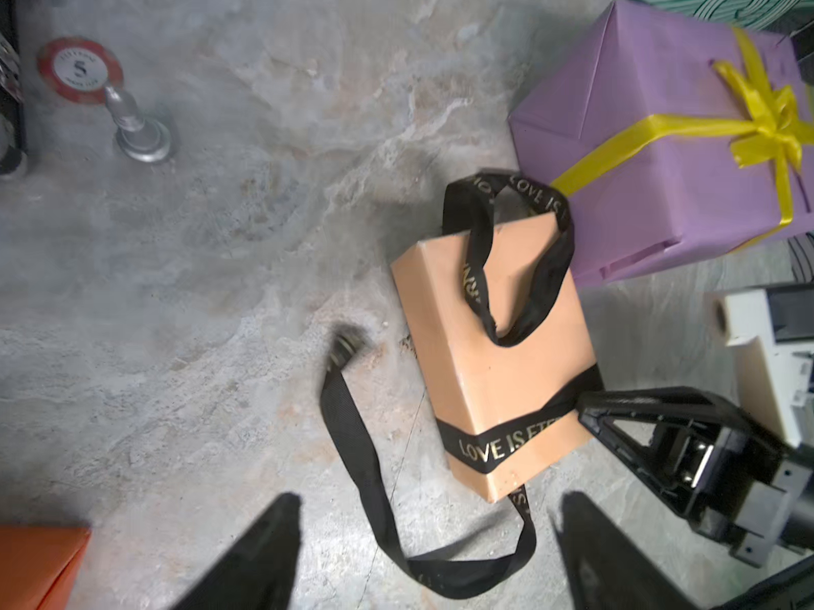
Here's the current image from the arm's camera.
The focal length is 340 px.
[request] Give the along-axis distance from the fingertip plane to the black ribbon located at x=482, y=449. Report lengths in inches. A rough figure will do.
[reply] 4 in from the fingertips.
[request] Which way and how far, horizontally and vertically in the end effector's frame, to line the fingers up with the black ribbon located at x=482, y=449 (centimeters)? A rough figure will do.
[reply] The in-plane displacement from the gripper axis to the black ribbon located at x=482, y=449 amounts to 3 cm to the right and 9 cm down.
